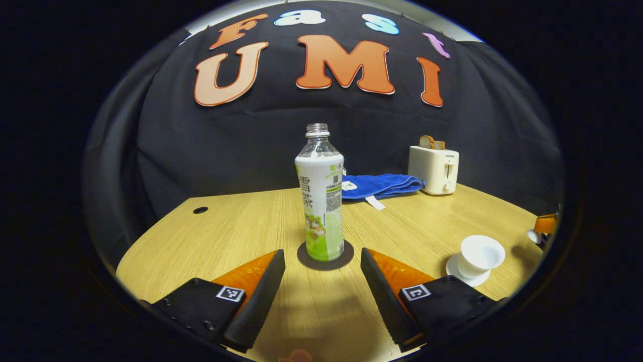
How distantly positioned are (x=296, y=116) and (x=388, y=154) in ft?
1.372

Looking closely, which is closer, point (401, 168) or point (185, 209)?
point (185, 209)

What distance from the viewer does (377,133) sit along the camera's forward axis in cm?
59.6

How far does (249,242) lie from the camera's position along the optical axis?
276 mm

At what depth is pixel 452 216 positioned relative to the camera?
0.306 meters

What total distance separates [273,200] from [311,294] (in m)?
0.380

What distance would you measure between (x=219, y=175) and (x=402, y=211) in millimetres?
641

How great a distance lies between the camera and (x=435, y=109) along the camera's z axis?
587mm

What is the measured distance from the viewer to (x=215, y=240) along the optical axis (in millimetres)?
267

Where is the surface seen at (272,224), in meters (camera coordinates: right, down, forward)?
(-0.116, 0.104, 0.348)

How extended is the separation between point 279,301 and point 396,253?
0.657 ft

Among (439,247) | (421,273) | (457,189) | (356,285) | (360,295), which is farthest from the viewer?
(457,189)

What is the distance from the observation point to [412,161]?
56.5 centimetres

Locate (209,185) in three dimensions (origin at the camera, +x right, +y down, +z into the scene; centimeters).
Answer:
(-46.2, 0.5, 53.9)

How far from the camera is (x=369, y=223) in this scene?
0.335 m

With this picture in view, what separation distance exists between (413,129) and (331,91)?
0.418 m

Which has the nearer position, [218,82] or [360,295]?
[360,295]

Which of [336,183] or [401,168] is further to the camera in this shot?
[401,168]

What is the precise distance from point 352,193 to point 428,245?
279 millimetres

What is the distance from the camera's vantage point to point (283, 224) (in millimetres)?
346

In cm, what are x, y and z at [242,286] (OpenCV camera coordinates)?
(-5.4, 7.8, 7.7)

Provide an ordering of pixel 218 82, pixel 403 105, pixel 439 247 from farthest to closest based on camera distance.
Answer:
pixel 403 105 > pixel 218 82 > pixel 439 247

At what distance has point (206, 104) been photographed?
42.0cm
